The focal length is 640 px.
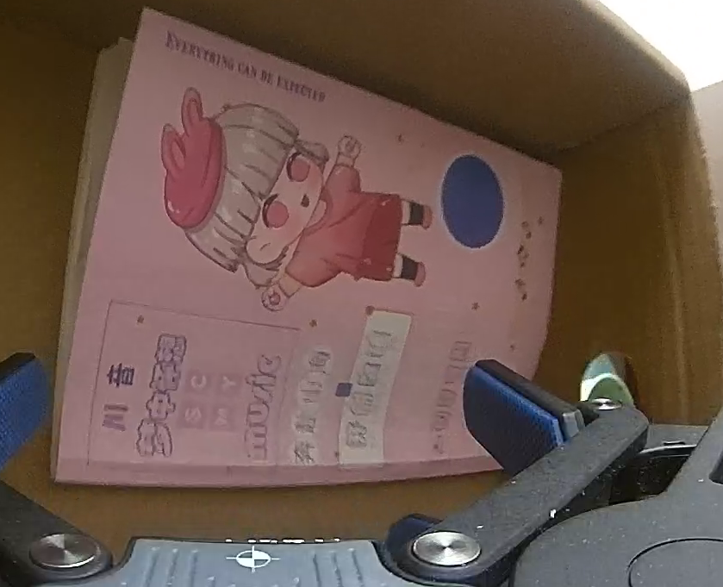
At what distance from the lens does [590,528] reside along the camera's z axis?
0.225 ft

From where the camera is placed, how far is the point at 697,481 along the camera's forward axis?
7.5cm

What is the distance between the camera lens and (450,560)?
0.065 m

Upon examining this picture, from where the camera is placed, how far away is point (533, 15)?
18.1 cm

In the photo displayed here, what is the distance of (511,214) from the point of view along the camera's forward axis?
0.846 ft

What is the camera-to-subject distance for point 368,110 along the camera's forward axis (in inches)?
8.41

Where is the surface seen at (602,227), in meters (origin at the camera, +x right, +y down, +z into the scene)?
(0.100, -0.025, 0.255)

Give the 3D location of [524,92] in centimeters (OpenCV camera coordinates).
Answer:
(6.1, -7.1, 22.5)

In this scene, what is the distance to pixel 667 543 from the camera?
6.4 cm

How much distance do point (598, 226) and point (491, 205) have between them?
49 mm

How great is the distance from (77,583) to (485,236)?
0.216 metres

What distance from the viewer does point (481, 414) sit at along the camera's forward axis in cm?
13.7

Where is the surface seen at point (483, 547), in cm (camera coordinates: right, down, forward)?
(1.4, 2.9, 6.8)

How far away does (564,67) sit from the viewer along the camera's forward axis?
20.8cm

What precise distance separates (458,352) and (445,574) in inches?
7.50
